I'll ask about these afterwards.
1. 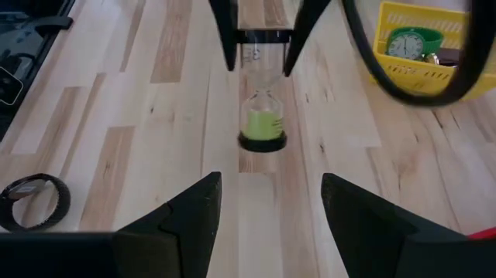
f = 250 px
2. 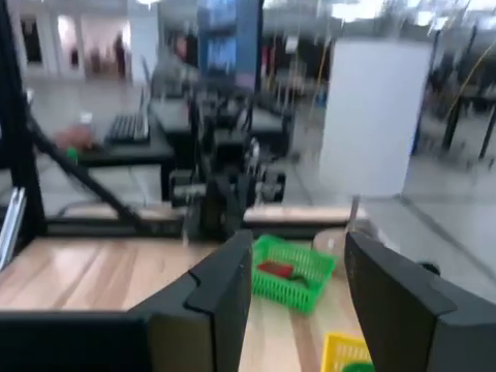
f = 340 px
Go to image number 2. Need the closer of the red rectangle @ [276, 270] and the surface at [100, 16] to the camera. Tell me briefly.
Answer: Closer: the red rectangle @ [276, 270]
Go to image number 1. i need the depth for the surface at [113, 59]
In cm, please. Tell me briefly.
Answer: Close to 39.9 centimetres.
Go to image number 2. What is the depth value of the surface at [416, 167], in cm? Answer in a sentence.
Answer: It's roughly 439.7 centimetres from the lens.
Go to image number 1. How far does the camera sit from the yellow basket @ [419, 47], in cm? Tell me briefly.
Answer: Depth: 32.5 centimetres.
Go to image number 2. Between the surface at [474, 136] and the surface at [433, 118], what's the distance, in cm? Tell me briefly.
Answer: About 58.1 centimetres.
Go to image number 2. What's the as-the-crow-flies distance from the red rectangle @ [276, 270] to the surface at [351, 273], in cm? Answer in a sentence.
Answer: The distance is about 51.2 centimetres.
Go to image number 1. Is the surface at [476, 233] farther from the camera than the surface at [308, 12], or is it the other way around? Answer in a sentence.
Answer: That's the surface at [476, 233].
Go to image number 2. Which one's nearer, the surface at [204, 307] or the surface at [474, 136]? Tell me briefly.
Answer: The surface at [204, 307].
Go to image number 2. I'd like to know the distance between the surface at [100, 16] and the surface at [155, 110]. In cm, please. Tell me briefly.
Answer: 319.8 centimetres
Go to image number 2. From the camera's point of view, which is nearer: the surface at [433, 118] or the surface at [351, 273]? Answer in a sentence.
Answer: The surface at [351, 273] is in front.
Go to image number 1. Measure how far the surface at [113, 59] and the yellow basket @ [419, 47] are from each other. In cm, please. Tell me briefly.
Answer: Somewhere around 44.3 centimetres.
